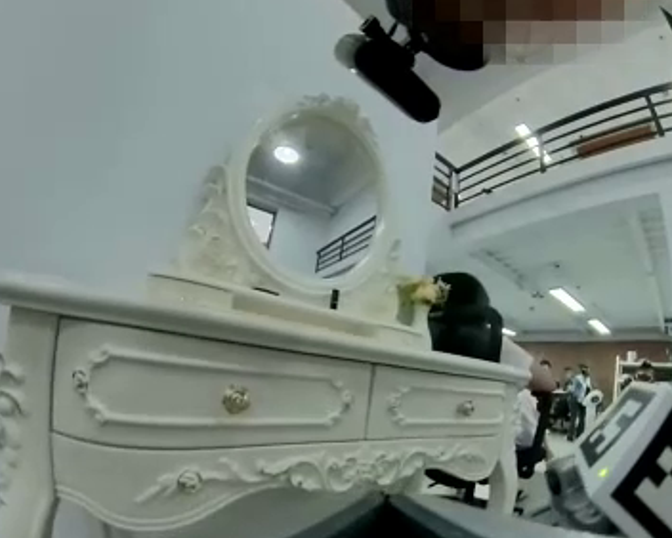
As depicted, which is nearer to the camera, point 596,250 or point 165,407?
point 165,407

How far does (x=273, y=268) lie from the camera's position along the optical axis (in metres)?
0.78

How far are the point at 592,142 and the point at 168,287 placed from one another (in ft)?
12.63

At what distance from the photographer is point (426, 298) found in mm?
947

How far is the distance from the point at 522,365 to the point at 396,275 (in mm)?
588

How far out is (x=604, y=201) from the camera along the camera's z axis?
1.97 metres

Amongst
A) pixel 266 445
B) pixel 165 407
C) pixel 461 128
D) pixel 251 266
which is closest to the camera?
pixel 165 407

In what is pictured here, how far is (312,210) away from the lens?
0.94m

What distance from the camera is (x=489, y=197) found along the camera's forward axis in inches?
124.42

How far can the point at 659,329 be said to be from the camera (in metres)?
3.58

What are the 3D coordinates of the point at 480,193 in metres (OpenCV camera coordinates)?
(1.843, -1.078, 3.598)

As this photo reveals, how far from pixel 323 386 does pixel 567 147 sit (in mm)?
3713

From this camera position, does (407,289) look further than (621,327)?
No

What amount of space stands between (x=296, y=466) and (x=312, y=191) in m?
0.81

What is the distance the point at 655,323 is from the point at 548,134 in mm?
4713

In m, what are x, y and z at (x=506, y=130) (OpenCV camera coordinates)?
(2.638, -2.428, 4.238)

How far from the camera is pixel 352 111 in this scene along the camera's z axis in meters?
1.03

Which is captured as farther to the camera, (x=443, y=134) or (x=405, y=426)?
(x=443, y=134)

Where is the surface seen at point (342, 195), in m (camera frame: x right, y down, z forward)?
(0.020, -0.250, 1.010)

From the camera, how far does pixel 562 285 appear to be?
3971 mm

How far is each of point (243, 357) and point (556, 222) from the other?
321.1cm

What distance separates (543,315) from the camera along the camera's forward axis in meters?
4.67

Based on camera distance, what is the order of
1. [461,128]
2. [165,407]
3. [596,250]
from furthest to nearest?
[461,128] > [596,250] > [165,407]
